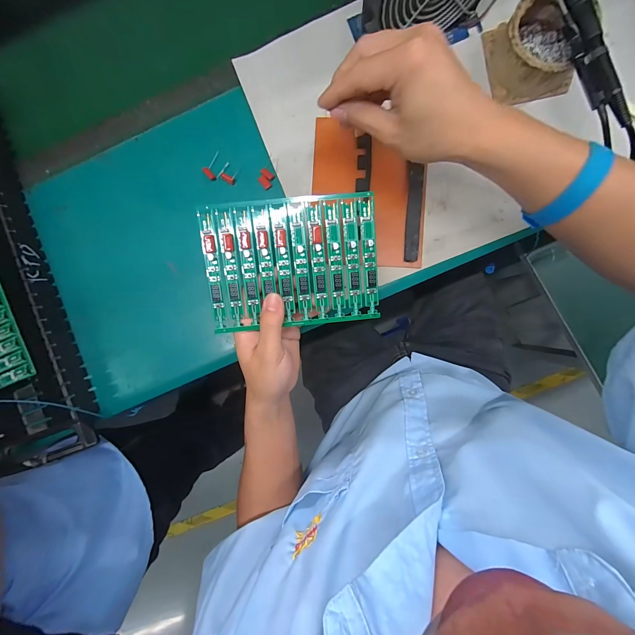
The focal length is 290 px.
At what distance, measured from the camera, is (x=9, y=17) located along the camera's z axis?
403 millimetres

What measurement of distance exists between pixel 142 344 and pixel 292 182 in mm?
275

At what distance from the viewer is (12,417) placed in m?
0.36

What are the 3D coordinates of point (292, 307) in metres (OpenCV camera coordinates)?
(-0.025, -0.010, 0.287)

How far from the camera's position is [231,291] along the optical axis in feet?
0.92

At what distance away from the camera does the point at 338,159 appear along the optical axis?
34.0 cm

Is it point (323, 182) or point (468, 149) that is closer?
point (468, 149)

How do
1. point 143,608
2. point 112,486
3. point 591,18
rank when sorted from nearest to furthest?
1. point 591,18
2. point 112,486
3. point 143,608

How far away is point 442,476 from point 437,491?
0.02 meters

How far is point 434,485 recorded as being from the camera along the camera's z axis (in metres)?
0.25

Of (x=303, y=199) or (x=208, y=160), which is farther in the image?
(x=208, y=160)

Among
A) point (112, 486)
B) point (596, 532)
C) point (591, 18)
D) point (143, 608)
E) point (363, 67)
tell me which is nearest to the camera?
point (596, 532)

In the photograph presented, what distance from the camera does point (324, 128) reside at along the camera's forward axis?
0.34m

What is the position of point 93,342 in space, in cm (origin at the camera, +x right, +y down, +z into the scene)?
(-28.1, 3.1, 36.3)

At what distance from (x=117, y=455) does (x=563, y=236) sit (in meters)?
0.59

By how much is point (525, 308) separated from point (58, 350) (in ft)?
3.90

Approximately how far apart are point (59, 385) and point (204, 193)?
0.921 ft

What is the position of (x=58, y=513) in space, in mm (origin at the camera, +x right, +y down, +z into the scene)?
(-274, 207, 306)

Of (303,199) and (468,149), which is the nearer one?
(468,149)

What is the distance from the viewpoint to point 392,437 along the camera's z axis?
0.33 m

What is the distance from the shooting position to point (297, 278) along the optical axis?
0.28m

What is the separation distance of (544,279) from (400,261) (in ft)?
1.42

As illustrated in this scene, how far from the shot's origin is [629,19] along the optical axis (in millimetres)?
326
